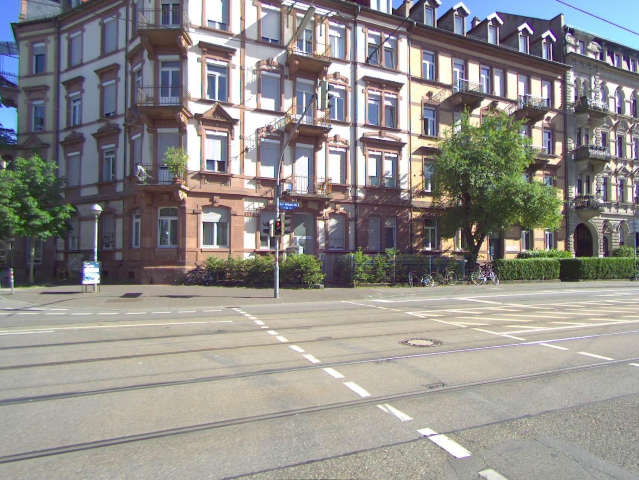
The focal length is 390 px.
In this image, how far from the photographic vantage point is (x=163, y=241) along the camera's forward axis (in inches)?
797

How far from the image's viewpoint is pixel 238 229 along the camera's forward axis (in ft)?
67.8

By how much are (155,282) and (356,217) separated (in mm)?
11515

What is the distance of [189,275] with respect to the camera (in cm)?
1933

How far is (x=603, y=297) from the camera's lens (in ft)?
46.1

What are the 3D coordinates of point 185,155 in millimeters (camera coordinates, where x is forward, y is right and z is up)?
(19290, -6579, 3969)

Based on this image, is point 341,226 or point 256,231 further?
point 341,226

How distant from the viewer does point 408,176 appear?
2517cm

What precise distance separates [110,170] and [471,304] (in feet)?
68.0

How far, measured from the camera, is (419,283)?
19.4m

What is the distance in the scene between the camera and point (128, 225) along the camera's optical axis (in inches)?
834

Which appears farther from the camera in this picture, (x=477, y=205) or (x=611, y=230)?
(x=611, y=230)

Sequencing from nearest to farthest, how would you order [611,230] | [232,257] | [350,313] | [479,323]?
[479,323], [350,313], [232,257], [611,230]

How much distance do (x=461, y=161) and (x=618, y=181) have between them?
76.7ft

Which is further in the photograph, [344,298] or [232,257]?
[232,257]

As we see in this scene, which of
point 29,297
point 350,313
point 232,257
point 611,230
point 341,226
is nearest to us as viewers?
point 350,313

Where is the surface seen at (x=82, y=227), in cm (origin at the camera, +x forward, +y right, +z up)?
(2357, -1417, 74)

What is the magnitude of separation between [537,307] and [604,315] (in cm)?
191

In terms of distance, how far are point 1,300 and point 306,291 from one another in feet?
36.5

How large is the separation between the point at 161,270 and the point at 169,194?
3.62m

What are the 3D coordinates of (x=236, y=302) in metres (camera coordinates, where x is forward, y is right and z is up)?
(13.86, -2.94, -2.10)

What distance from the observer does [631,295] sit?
14682mm

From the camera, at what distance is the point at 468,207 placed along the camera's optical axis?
21.6 metres
